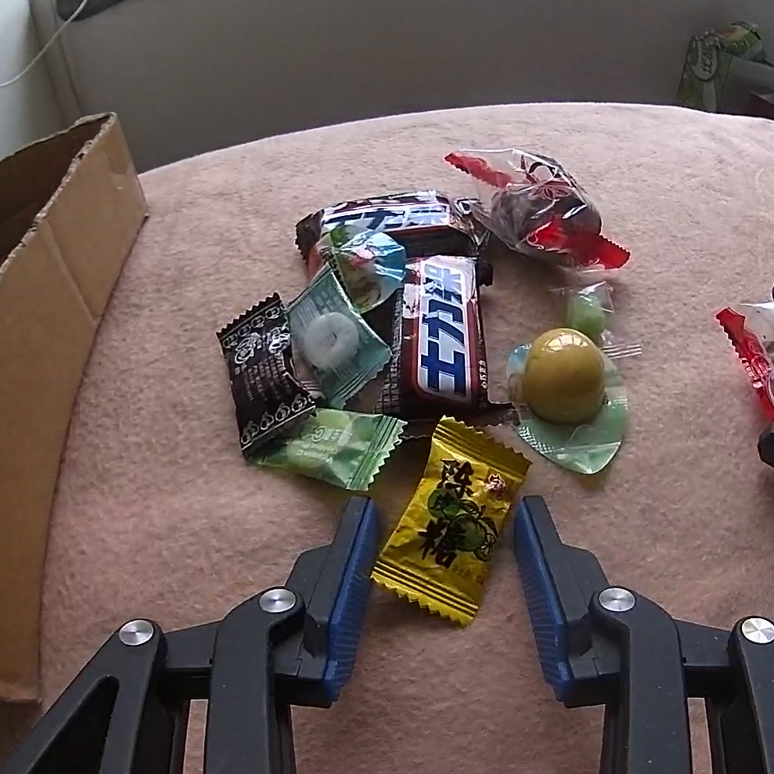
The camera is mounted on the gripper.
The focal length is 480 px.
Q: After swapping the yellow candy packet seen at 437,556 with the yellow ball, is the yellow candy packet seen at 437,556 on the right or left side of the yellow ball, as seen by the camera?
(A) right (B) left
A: A
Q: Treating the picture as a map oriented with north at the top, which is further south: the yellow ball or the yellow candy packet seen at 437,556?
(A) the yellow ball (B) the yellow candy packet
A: B
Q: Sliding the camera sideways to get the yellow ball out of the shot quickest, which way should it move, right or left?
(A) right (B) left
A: B
